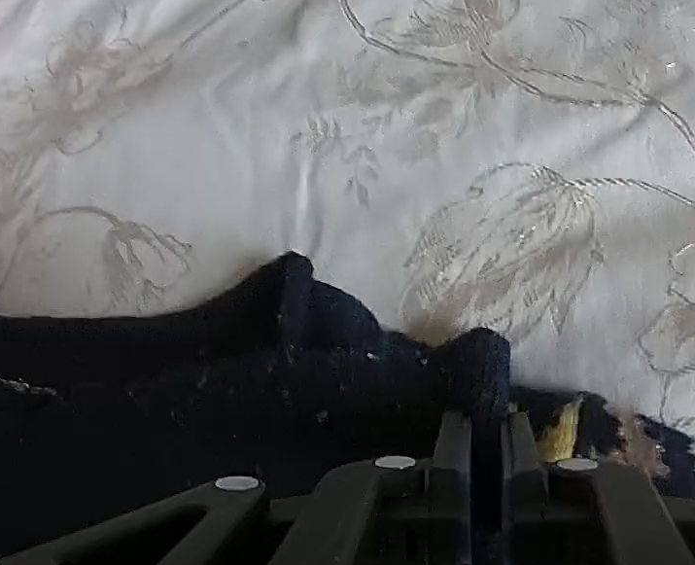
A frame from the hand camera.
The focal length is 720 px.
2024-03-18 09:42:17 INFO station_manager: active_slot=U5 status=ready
Any idea how far the spot at pixel 23,425 is from the embroidered bedspread at pixel 672,14? 23.7 cm
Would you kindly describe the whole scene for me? A dark navy or black piece of fabric lies bunched along the lower part of the view, with a patch of yellow and brownish colour near its right side. Behind it is a pale cloth decorated with flowers, leaves and twisting stems. A dark gripper reaches in from the bottom edge, with a fold of the dark fabric between its fingers.
what depth is the embroidered bedspread at pixel 672,14 at 20.5 cm
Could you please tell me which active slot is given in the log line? U5
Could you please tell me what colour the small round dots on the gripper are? White or pale grey
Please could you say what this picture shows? It shows a robotic or hand-held gripper at a fold of dark fabric lying on a pale, floral-patterned cloth.
